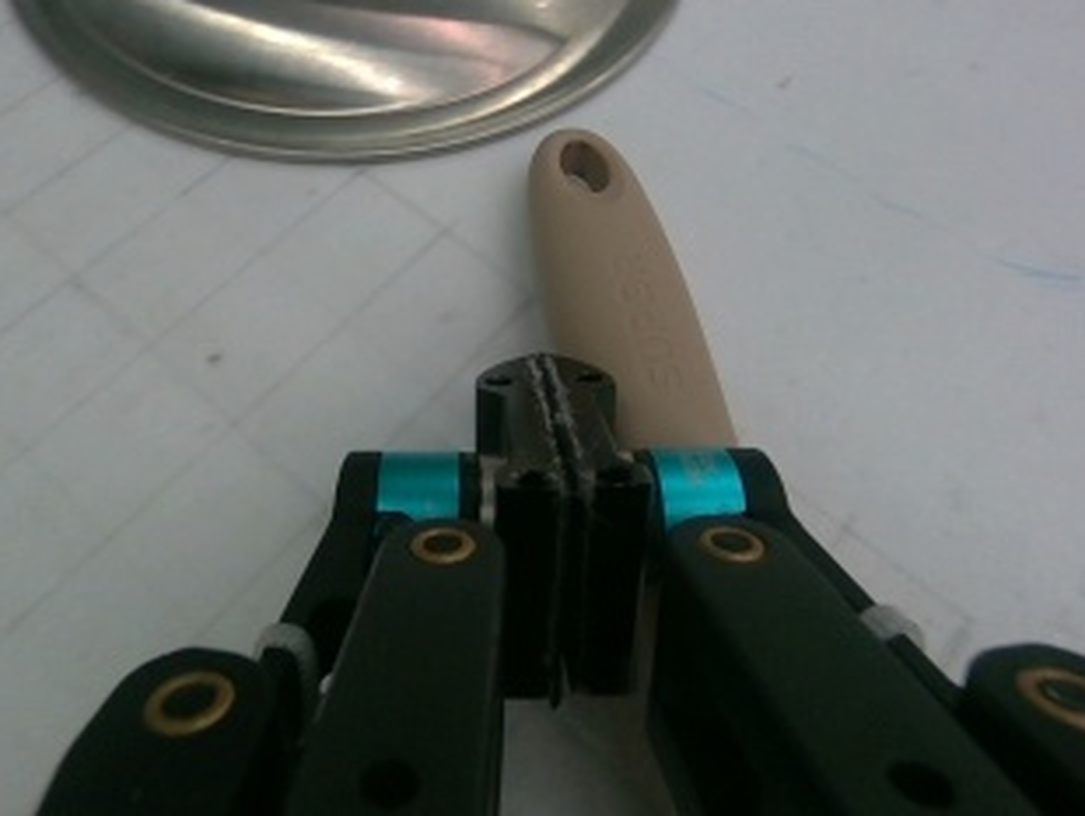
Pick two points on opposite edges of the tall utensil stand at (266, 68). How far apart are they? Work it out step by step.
Real size ≈ 10.7 cm
Edge pixels: (61, 68), (624, 68)
Size in the image = 624 − 61 = 563 px
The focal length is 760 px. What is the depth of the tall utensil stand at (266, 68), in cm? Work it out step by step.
Depth = focal length × real size / size in the image = 760 × 10.7 / 563 = 14.4 cm
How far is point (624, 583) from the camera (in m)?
0.072
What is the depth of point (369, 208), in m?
0.132
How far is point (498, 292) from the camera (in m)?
0.126
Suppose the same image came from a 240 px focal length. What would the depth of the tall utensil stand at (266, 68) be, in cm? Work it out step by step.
Depth = focal length × real size / size in the image = 240 × 10.7 / 563 = 4.6 cm
